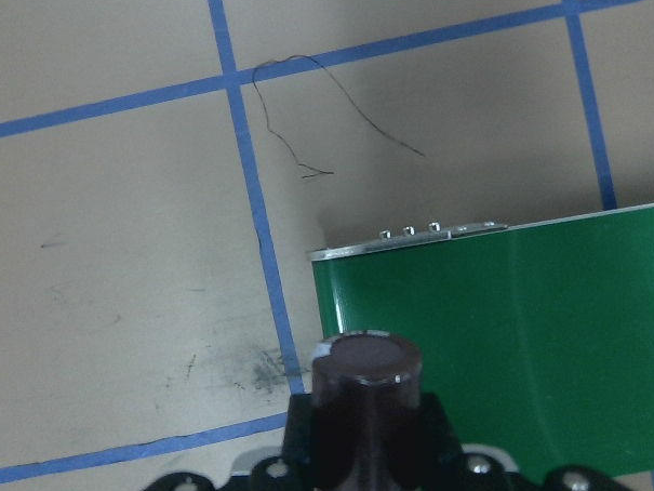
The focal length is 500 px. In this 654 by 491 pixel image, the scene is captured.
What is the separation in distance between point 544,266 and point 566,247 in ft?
0.056

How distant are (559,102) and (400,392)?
0.300 meters

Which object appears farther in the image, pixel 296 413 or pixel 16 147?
pixel 16 147

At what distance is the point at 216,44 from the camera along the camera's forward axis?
349mm

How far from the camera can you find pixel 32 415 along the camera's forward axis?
357mm

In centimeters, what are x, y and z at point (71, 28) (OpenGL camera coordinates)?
(-17.9, 15.2, -34.8)

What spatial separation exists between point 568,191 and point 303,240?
190mm

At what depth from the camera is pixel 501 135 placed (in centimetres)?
35.2

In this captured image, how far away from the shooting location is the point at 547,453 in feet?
0.939

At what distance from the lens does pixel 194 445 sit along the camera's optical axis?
0.358 meters

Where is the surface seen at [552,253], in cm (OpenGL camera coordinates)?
(12.9, -0.5, -28.6)

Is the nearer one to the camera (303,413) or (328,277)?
(303,413)

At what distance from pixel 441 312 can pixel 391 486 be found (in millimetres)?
162

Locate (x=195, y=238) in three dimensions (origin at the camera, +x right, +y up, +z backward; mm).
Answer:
(-93, 5, -353)

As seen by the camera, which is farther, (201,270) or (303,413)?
(201,270)

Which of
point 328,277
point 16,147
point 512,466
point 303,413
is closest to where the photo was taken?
point 512,466

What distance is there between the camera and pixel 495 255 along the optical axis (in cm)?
28.6

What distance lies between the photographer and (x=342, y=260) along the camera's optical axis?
0.284 meters

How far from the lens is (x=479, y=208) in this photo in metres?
0.354

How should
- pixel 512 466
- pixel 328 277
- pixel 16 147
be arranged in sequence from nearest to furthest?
pixel 512 466, pixel 328 277, pixel 16 147

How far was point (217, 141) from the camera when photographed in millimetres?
351

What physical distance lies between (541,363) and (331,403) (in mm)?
201
